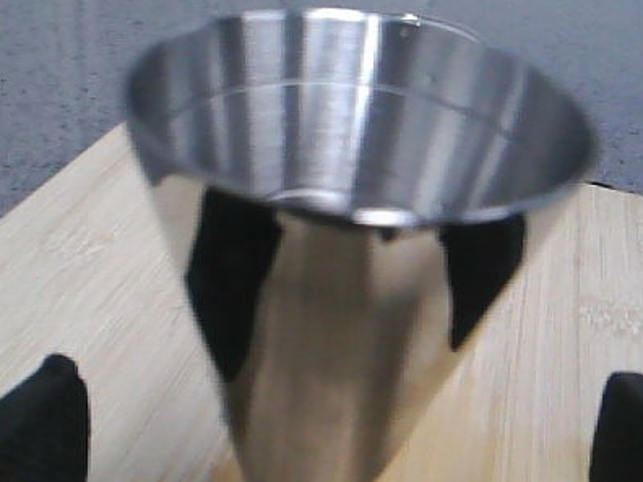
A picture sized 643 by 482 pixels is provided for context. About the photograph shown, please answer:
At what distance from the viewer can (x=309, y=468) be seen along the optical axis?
0.296 feet

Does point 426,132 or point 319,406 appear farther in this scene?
point 426,132

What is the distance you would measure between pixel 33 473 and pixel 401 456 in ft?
0.36

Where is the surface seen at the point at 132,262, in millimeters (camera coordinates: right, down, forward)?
(-56, 6, 239)

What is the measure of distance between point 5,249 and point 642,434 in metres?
0.19

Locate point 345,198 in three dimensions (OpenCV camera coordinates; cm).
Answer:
(0.4, -0.6, 11.9)

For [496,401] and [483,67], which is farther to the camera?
[496,401]

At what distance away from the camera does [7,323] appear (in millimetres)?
211

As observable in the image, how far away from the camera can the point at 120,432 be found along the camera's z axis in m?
0.19

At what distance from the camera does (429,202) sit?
0.12 metres

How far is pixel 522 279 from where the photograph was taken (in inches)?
9.89

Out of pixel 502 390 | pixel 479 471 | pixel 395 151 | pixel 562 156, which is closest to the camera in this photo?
pixel 562 156

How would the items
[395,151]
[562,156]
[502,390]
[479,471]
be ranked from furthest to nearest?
[502,390]
[479,471]
[395,151]
[562,156]

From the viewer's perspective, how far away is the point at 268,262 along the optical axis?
0.07 meters

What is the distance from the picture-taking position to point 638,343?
231 mm

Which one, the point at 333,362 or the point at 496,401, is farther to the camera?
the point at 496,401

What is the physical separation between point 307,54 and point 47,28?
36.3 centimetres

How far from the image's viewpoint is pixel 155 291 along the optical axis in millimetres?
228

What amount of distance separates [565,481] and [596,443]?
8.1 cm

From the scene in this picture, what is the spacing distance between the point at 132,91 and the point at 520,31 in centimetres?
47.6

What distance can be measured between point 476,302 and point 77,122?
301mm

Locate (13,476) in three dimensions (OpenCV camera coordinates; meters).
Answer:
(-0.033, 0.025, 0.089)

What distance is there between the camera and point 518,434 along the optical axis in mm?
197
